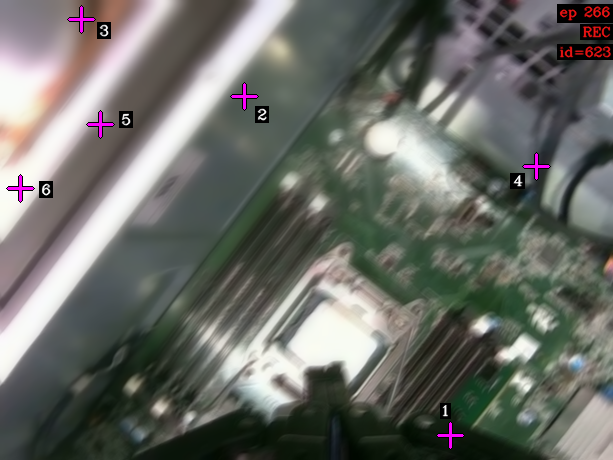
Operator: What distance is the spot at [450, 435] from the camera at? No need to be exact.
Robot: It's about 10 cm away.
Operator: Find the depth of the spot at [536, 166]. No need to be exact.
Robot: It's roughly 18 cm from the lens.
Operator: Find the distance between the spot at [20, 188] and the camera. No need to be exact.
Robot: About 26 cm from the camera.
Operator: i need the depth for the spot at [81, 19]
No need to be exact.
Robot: Around 24 cm.
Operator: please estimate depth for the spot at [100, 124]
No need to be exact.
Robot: I'd estimate 8 cm.
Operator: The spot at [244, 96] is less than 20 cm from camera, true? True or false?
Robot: true
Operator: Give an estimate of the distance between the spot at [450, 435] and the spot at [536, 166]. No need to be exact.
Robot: It comes to 14 cm.
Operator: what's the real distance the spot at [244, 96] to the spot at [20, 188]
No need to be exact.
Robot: That's roughly 22 cm.
